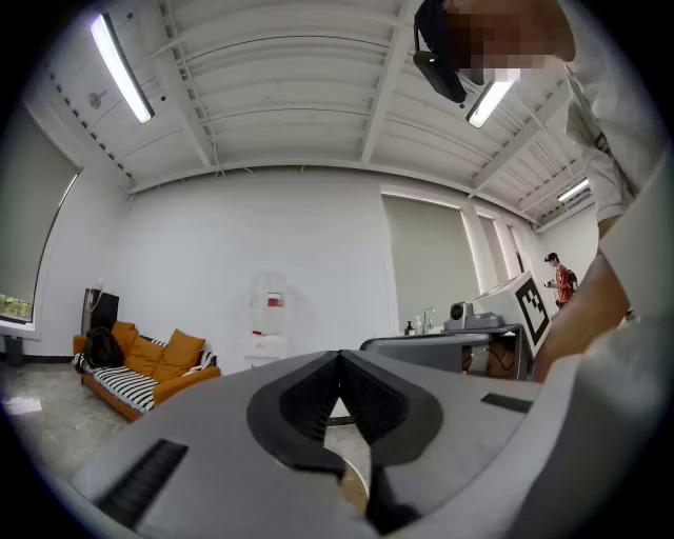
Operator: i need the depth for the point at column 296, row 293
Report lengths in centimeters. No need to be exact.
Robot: 142 centimeters.
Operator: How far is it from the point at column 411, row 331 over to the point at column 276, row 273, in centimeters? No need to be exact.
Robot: 129 centimeters.
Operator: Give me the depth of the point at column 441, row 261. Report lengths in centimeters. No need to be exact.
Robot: 186 centimeters.
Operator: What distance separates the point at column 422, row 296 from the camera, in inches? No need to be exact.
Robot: 66 inches.
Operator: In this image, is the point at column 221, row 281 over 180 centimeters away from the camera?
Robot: No.
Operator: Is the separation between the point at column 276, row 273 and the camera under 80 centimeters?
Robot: No.
